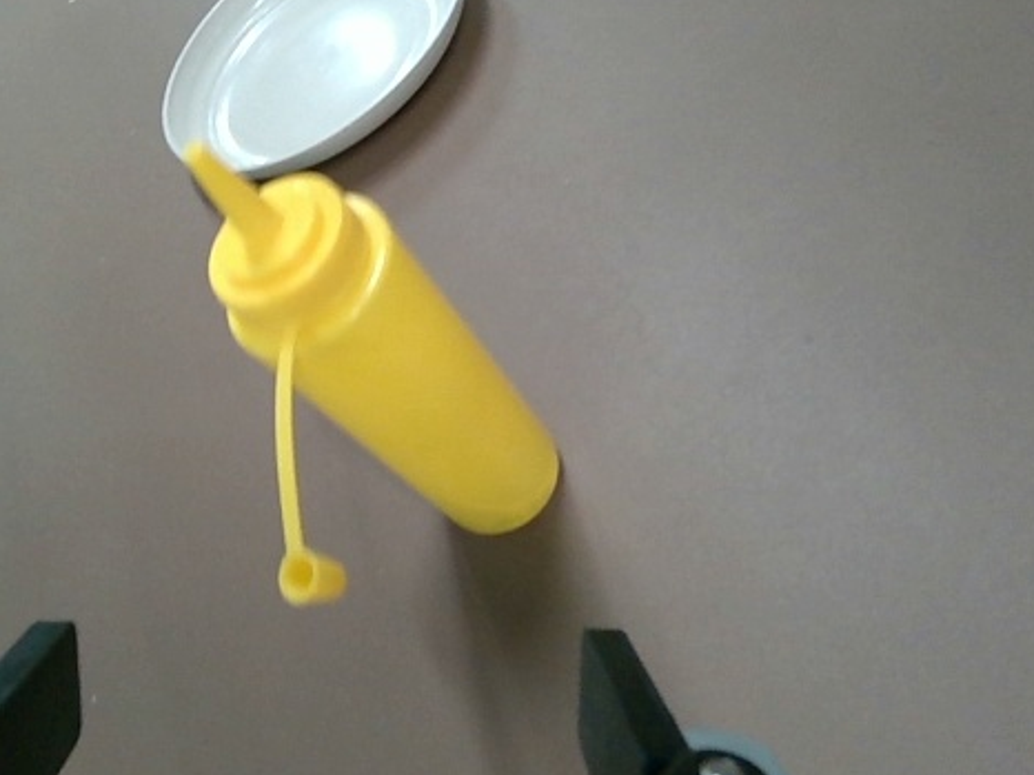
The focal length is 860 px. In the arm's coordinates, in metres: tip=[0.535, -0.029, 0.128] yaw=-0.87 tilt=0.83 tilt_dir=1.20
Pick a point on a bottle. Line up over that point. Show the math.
Bottle: at (327, 296)
Where the gripper would land: (556, 735)
Offset right in the picture ≈ 0.004 m
Offset up in the picture ≈ 0.074 m
Picture right, in the arm's axes = (cos(yaw), sin(yaw)) = (cos(-0.87), sin(-0.87)) = (0.645, -0.764)
Picture up, in the arm's axes = (-sin(yaw), cos(yaw)) = (0.764, 0.645)
Move = offset right × picture right + offset up × picture up = 0.004 × (0.645, -0.764) + 0.074 × (0.764, 0.645) = (0.059, 0.045) m
Target = tip + move = (0.535, -0.029) + (0.059, 0.045) = (0.594, 0.016) m
Length of the move = √(0.059² + 0.045²) = 0.074 m
Lined up to begin with (within 0.02 m)? 0.074 ≥ 0.02, so no
